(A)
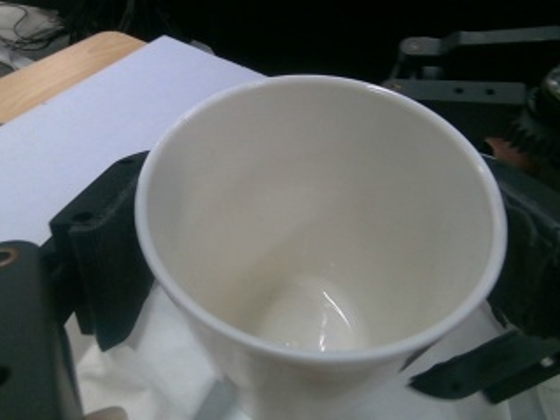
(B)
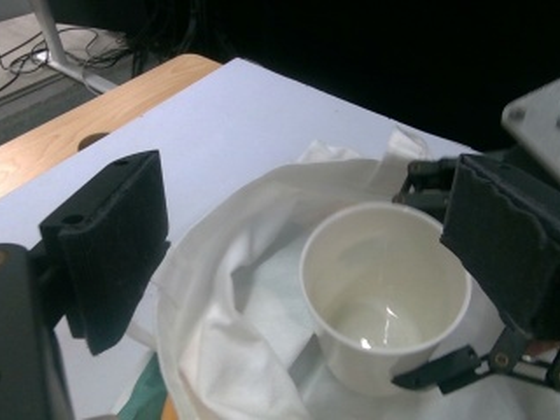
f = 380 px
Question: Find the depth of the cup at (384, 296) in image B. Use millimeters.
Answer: 263 mm

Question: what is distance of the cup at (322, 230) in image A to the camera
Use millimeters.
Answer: 136 mm

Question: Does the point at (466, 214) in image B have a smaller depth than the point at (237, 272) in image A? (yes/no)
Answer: yes

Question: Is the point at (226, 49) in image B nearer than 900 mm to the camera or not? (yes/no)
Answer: no

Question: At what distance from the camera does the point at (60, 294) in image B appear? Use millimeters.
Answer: 73 mm

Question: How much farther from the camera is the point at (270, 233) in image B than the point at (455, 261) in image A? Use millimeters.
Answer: 174 mm

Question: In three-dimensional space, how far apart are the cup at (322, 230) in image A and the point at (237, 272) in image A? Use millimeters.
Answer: 34 mm

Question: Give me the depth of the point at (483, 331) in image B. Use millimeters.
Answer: 289 mm

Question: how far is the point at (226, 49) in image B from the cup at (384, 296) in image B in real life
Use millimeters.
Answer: 1460 mm

